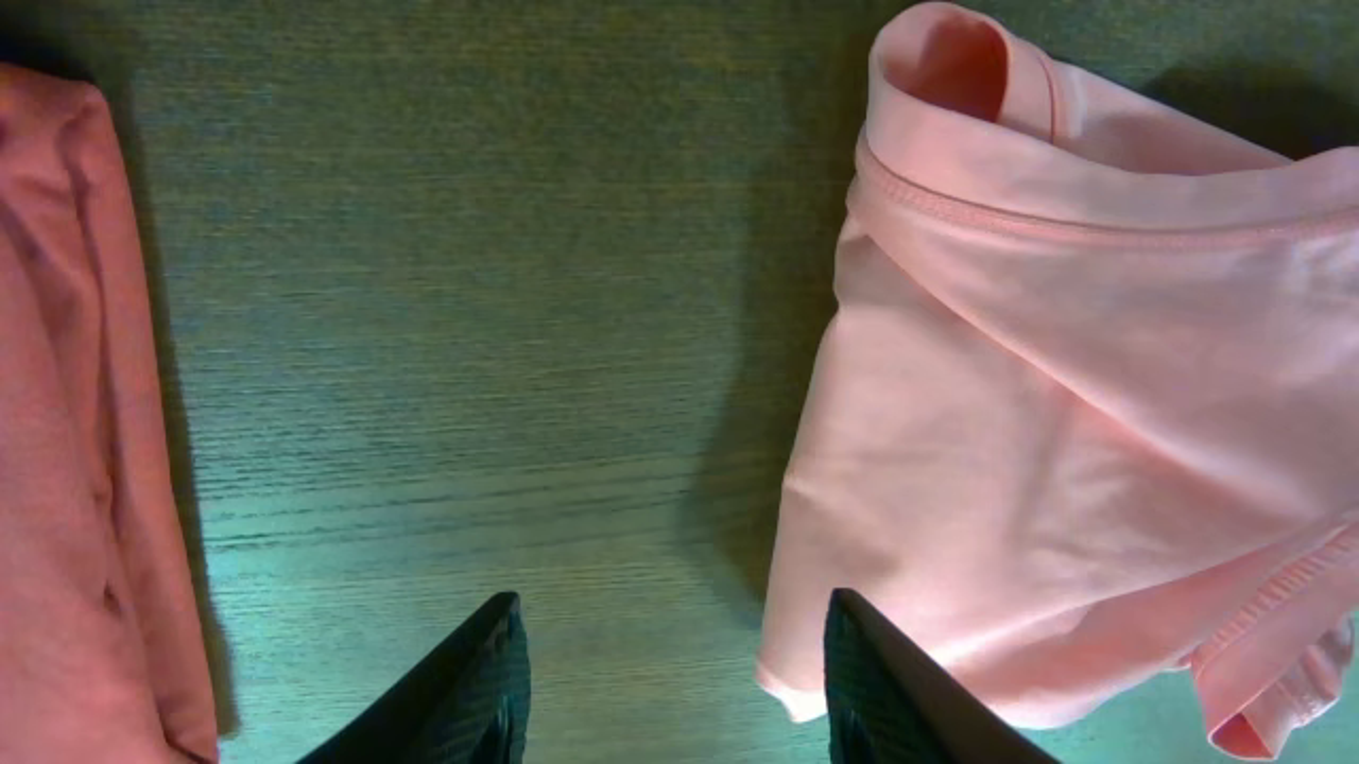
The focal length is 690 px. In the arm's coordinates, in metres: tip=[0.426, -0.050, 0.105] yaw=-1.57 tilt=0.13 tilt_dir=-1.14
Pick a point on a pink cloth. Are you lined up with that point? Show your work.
Pink cloth: at (1073, 480)
Spot straight below the gripper: (634, 346)
Gap right in the picture ≈ 0.107 m
Gap up in the picture ≈ -0.020 m
Picture right, in the arm's axes = (cos(yaw), sin(yaw)) = (cos(-1.57), sin(-1.57)) = (0.001, -1.000)
Picture up, in the arm's axes = (-sin(yaw), cos(yaw)) = (1.000, 0.001)
Move = gap right × picture right + gap up × picture up = 0.107 × (0.001, -1.000) + (-0.020) × (1.000, 0.001) = (-0.020, -0.107) m
New position = tip + move = (0.426, -0.050) + (-0.020, -0.107) = (0.406, -0.157) m
Length of the move = √((-0.020)² + (-0.107)²) = 0.109 m
Lined up (within 0.02 m)? 0.109 ≥ 0.02, so no
